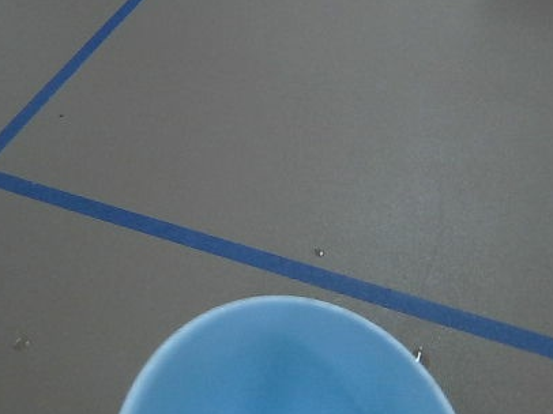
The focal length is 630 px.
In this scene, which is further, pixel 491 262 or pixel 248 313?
pixel 491 262

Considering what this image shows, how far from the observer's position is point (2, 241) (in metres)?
0.30

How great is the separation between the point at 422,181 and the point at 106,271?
0.17 metres

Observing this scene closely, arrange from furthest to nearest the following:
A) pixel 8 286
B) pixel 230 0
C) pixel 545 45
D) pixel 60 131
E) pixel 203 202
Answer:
pixel 230 0
pixel 545 45
pixel 60 131
pixel 203 202
pixel 8 286

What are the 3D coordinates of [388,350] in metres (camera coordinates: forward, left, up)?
(0.165, -0.029, -0.037)

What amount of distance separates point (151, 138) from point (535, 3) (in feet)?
0.93

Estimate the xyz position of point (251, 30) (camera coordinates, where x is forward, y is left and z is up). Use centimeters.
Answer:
(41.9, 1.7, 11.8)

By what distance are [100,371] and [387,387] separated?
136 mm

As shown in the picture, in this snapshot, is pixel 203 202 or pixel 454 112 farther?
pixel 454 112

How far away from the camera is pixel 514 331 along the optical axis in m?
0.28

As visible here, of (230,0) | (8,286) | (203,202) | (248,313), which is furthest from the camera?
(230,0)

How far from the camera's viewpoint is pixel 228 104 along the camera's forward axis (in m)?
0.37

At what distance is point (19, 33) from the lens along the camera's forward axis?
414 mm

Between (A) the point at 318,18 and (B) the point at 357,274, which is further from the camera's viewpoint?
(A) the point at 318,18

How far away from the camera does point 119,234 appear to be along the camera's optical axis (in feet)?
1.00

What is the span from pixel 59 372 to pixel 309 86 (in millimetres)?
218

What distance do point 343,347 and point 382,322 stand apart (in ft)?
0.37

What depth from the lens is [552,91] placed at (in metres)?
0.38

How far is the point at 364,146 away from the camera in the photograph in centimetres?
34.7

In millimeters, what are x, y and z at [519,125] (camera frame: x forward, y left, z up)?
(360, -134, 45)

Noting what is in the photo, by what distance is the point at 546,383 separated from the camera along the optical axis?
260mm

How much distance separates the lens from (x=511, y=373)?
26.3 cm

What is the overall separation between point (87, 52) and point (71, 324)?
204mm
